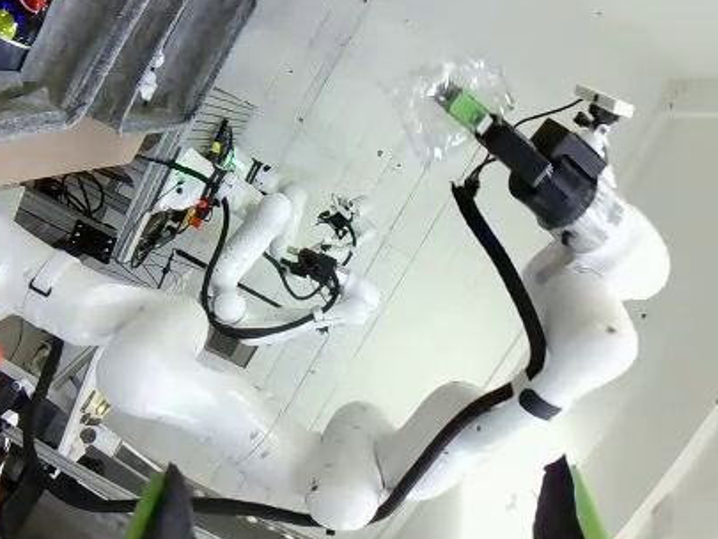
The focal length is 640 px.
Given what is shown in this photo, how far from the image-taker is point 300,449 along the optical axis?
849 millimetres

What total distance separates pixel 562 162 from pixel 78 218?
1.698 metres

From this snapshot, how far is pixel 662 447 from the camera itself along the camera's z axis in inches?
84.48

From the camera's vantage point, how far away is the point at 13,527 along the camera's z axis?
301.9 centimetres

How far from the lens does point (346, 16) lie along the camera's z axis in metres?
3.417

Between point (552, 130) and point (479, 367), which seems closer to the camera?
point (552, 130)

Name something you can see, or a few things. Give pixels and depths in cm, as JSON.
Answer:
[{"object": "cup", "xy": [444, 110], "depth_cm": 58.0}]

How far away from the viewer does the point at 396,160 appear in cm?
360.5

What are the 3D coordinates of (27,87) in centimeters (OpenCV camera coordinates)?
(-30.2, -17.2, 52.3)

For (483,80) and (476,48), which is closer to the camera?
(483,80)

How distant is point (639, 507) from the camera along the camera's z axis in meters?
2.056

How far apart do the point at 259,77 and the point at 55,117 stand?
3176mm

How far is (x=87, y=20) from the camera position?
0.532 metres

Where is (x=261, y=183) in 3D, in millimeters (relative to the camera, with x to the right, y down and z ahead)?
(-410, -367, 2689)

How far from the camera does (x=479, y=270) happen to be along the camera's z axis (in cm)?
372.1

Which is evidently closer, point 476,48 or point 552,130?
point 552,130

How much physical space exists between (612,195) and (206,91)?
586mm

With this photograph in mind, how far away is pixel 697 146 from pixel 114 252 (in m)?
2.750
